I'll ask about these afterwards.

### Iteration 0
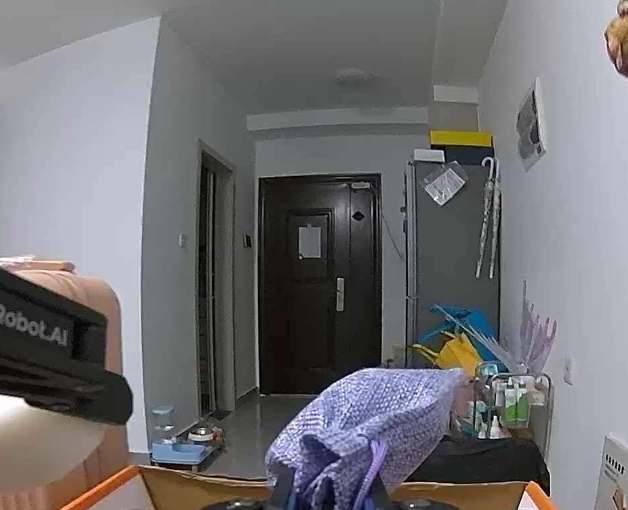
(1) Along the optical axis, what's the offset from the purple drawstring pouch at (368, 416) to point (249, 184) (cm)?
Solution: Along the optical axis, point (249, 184) is offset behind the purple drawstring pouch at (368, 416) by 458 cm.
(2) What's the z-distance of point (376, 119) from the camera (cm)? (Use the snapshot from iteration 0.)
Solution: Point (376, 119) has a depth from the camera of 448 cm.
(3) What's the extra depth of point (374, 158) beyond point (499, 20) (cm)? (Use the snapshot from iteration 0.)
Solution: The range offset of point (374, 158) beyond point (499, 20) is 217 cm.

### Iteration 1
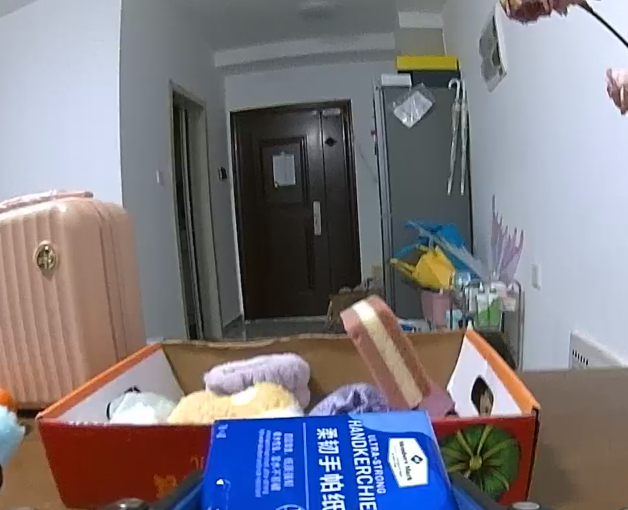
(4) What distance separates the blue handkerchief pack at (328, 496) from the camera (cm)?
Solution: The depth of the blue handkerchief pack at (328, 496) is 11 cm.
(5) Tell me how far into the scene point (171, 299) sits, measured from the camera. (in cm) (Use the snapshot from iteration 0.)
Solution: The depth of point (171, 299) is 303 cm.
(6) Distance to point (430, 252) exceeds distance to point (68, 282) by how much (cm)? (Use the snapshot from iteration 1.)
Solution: Relative to the camera, point (430, 252) is deeper than point (68, 282) by 218 cm.
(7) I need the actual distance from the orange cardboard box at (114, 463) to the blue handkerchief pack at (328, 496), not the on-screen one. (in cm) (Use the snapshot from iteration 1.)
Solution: The blue handkerchief pack at (328, 496) lies at a distance from the orange cardboard box at (114, 463) of about 23 cm.
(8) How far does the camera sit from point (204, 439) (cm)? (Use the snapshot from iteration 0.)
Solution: Looking through the camera, point (204, 439) is about 276 cm away.
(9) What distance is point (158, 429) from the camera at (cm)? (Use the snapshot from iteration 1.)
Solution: From the lens, point (158, 429) is about 27 cm away.
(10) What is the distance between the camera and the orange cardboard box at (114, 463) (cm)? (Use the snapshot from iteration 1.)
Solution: The camera is separated from the orange cardboard box at (114, 463) by 28 cm.
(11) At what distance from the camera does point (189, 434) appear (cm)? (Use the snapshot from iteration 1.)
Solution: The camera is separated from point (189, 434) by 27 cm.
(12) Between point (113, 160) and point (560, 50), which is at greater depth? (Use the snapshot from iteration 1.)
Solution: Ranking point (113, 160) and point (560, 50) by depth, the farther comes out as point (113, 160).
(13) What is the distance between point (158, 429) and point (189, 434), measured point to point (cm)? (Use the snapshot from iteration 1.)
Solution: The vector from point (158, 429) to point (189, 434) has a length of 2 cm.
